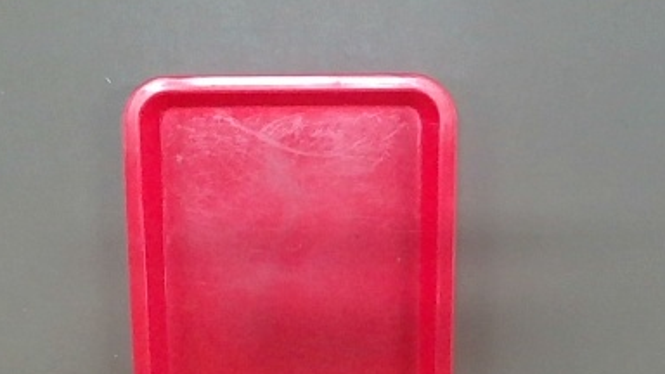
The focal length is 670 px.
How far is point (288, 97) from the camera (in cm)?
54.6
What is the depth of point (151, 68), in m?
0.557
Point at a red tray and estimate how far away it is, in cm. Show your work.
Position in the image: (290, 274)
Endpoints: (130, 275), (454, 275)
Span in the image = 454 - 130 = 324 px
Actual span ~ 26.7 cm
Distance from the camera = focal length * actual span / span in the image = 670 * 26.7 / 324 = 55.2 cm
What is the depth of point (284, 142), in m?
0.563
